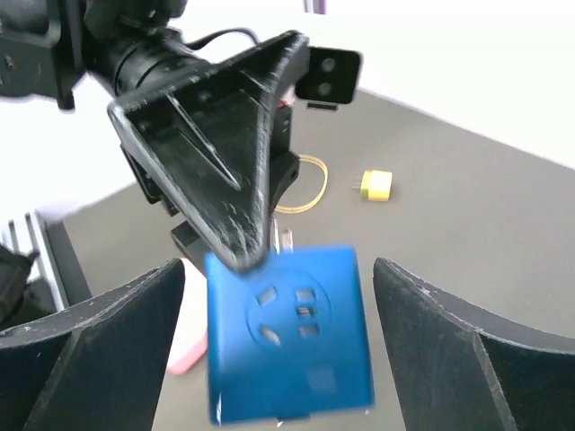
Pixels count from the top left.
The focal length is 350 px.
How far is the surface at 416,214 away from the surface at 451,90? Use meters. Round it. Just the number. 0.29
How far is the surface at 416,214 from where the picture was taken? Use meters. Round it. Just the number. 0.53
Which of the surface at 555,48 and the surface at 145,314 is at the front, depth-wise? surface at 145,314
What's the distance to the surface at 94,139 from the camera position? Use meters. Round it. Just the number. 0.69
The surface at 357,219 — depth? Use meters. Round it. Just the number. 0.55
